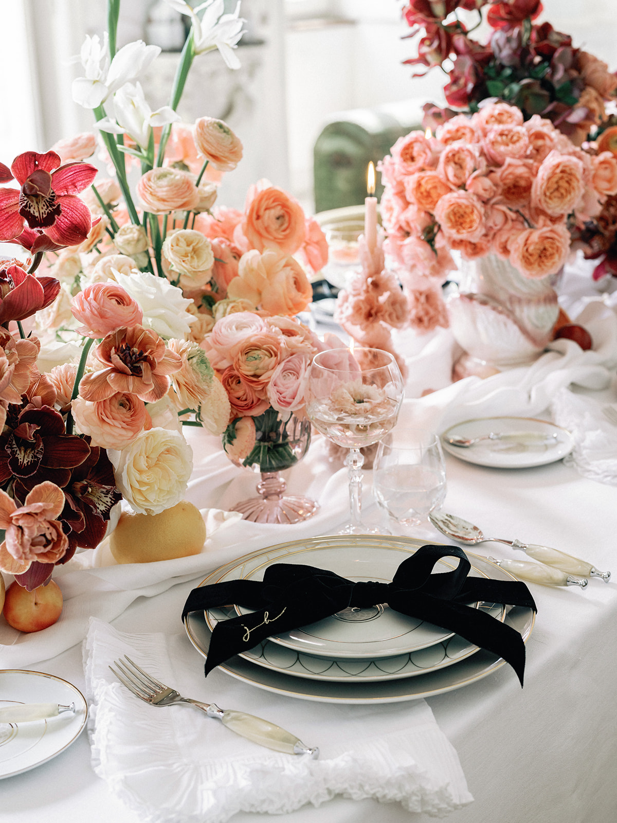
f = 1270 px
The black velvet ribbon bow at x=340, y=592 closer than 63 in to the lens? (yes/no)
yes
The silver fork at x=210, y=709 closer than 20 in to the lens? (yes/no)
no
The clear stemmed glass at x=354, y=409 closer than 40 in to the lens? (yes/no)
no
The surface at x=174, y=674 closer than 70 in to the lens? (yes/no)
yes
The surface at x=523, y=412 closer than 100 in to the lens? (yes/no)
yes
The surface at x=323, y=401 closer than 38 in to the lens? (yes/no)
no
